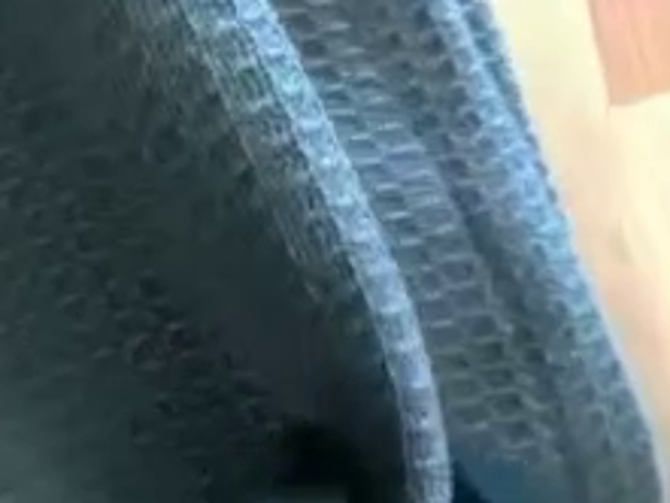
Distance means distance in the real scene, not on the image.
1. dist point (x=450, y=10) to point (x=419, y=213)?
Just about 2.3 centimetres.
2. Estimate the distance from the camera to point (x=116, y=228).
Depth: 10.4 centimetres.
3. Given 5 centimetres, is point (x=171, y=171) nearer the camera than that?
No
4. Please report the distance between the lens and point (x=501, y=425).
Somewhere near 11.0 centimetres.
